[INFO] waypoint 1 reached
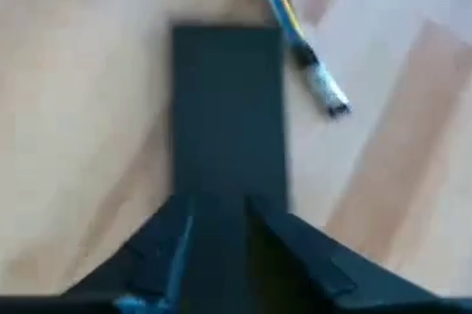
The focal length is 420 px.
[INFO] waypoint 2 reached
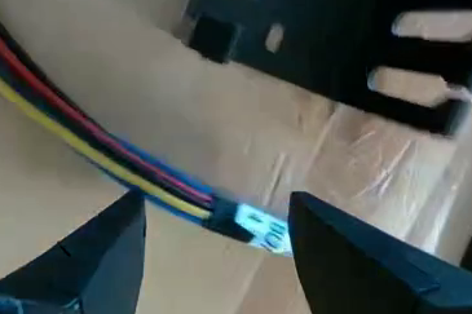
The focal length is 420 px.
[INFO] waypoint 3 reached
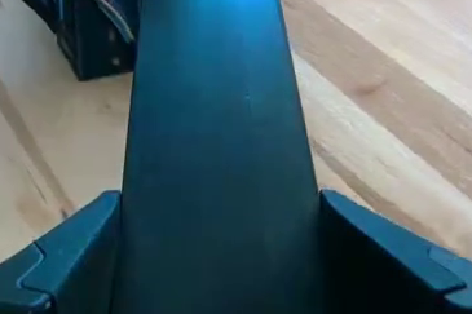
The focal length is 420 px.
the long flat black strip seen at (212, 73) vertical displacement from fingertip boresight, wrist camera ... 1.2 in up
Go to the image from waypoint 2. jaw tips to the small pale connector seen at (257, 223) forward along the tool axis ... 0.5 in
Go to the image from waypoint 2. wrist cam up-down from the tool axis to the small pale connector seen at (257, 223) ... 0.5 in down
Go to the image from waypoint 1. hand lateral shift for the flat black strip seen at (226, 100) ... 0.3 in right
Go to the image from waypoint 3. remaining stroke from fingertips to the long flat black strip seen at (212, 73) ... 0.8 in
